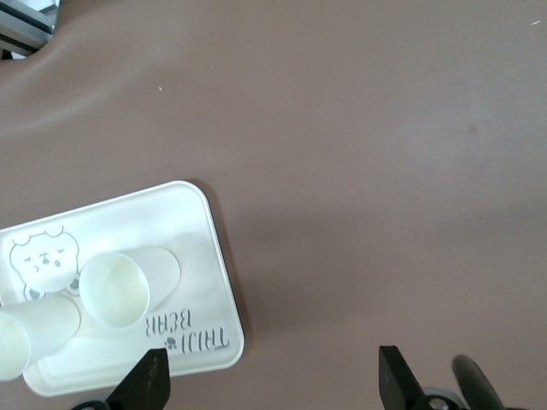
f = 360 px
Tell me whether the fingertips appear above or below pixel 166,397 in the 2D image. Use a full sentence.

In the 2D image, the fingertips are above pixel 166,397.

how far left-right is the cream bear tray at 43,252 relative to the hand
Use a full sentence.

Measured left/right from the fingertips, the cream bear tray sits 12.1 inches to the left.

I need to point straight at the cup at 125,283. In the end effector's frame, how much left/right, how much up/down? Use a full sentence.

The in-plane displacement from the gripper axis to the cup at 125,283 amounts to 7.0 inches to the left and 1.3 inches down.

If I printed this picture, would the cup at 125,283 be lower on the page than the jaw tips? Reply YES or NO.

NO.

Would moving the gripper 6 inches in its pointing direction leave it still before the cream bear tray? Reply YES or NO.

YES

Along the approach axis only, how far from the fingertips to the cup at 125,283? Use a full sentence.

Depth-wise, along the approach, the cup at 125,283 lies in front of the fingers by 9.0 inches.

